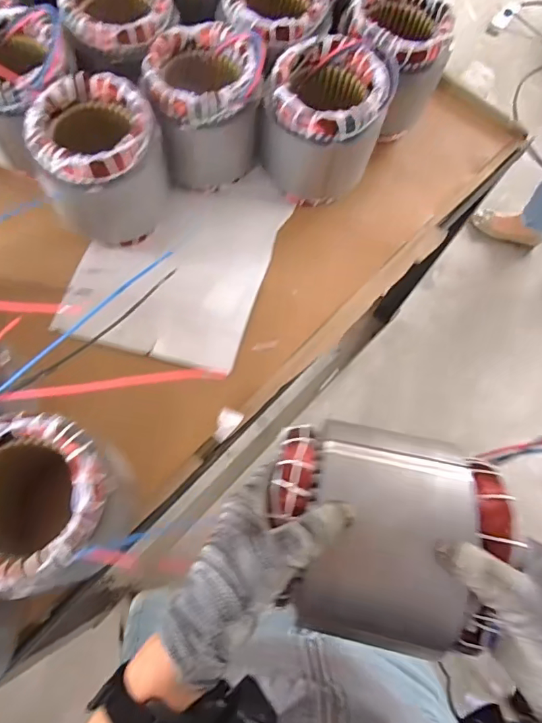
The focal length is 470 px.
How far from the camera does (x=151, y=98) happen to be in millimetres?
554

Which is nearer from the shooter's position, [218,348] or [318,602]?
[318,602]

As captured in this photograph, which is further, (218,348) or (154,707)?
(218,348)

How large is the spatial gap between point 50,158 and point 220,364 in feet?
1.009

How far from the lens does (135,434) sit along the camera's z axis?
617 millimetres

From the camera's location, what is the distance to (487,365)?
148.5 centimetres

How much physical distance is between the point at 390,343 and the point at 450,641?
3.865 feet

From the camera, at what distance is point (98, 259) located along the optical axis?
2.056 feet

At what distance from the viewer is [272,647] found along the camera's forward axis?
1.449 feet

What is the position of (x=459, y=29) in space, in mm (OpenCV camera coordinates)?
(739, -1310, 1885)

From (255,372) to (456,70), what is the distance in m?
1.920

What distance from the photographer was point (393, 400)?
1.439m

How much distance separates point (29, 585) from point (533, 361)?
4.646 ft

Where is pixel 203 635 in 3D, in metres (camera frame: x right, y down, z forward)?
(-0.038, 0.152, 0.259)

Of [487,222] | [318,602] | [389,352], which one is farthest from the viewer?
[487,222]

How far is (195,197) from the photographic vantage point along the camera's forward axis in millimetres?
688

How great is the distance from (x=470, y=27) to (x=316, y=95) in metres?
1.752

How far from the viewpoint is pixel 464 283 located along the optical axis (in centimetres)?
157.9

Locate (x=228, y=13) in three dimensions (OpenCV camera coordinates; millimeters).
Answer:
(-57, -456, 610)

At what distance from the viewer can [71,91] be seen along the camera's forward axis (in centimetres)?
54.4

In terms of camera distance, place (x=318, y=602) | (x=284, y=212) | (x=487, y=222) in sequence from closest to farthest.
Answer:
(x=318, y=602) → (x=284, y=212) → (x=487, y=222)

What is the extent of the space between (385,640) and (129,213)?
53.4cm

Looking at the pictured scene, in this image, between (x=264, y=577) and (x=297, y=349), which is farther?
(x=297, y=349)
